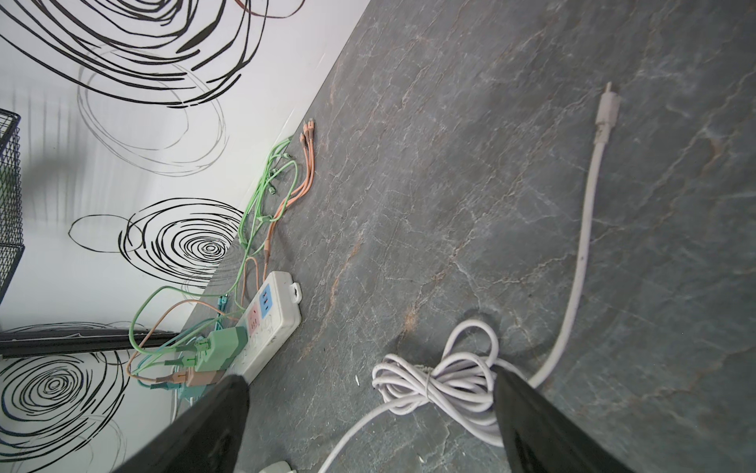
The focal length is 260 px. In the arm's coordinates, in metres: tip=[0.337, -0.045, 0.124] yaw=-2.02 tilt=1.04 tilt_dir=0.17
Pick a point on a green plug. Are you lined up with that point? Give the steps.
Green plug: pixel (223, 347)
Going straight down, the gripper lands at: (485, 363)
Gap right in the image: about -0.342 m
Gap up in the image: about -0.007 m, after correcting for the viewing angle (in raw pixels, the point is above the landing spot)
Image right, in the arm's axes = (cos(yaw), sin(yaw)) = (cos(-2.02), sin(-2.02)) = (-0.434, -0.901)
Image up, in the arm's axes = (-sin(yaw), cos(yaw)) = (0.901, -0.434)
Move = gap right * image right + gap up * image up = -0.342 * (-0.434, -0.901) + (-0.007) * (0.901, -0.434) = (0.142, 0.311) m
Goal = tip + move = (0.337, -0.045) + (0.142, 0.311) = (0.479, 0.266) m
Length of the move = sqrt(0.142^2 + 0.311^2) = 0.342 m
Lined up (within 0.02 m)? 0.342 >= 0.02, so no
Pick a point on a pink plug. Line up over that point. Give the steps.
Pink plug: pixel (201, 377)
Going straight down, the gripper lands at: (485, 363)
Gap right in the image: about -0.425 m
Gap up in the image: about -0.052 m
Image right, in the arm's axes = (cos(yaw), sin(yaw)) = (cos(-2.02), sin(-2.02)) = (-0.434, -0.901)
Image up, in the arm's axes = (-sin(yaw), cos(yaw)) = (0.901, -0.434)
Move = gap right * image right + gap up * image up = -0.425 * (-0.434, -0.901) + (-0.052) * (0.901, -0.434) = (0.138, 0.405) m
Goal = tip + move = (0.337, -0.045) + (0.138, 0.405) = (0.475, 0.360) m
Length of the move = sqrt(0.138^2 + 0.405^2) = 0.428 m
Lined up before moving (within 0.02 m)? 0.428 >= 0.02, so no
